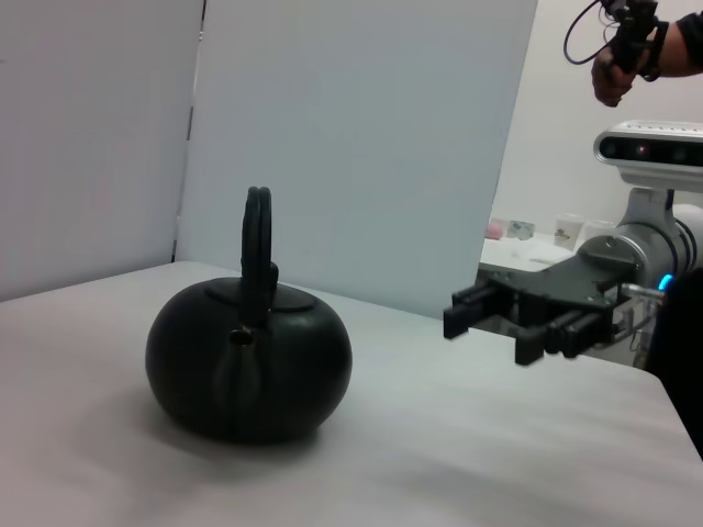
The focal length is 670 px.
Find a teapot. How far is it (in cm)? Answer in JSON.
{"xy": [250, 363], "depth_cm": 36.4}
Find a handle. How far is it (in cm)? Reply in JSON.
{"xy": [258, 245], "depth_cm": 39.0}
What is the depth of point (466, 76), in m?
0.776
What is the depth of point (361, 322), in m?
0.741
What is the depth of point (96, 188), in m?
0.705
